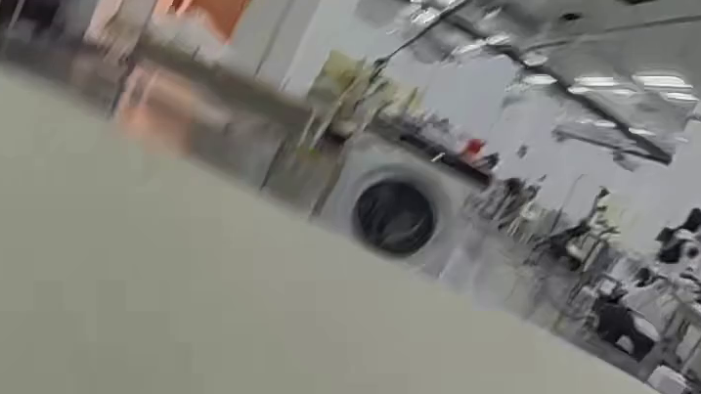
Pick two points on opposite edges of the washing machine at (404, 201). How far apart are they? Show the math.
Actual span ~ 60.8 cm
Edges: (339, 171), (467, 230)
Span in the image = sqrt((467 - 339)**2 + (230 - 171)**2) = 141 px
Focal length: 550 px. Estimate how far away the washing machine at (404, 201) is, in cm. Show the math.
Distance = focal length * actual span / span in the image = 550 * 60.8 / 141 = 237.2 cm
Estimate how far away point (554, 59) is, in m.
8.369
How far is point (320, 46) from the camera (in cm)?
757.6
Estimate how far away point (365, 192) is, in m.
2.330
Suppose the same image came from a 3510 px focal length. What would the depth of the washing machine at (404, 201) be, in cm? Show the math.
Distance = focal length * actual span / span in the image = 3510 * 60.8 / 141 = 1513.5 cm
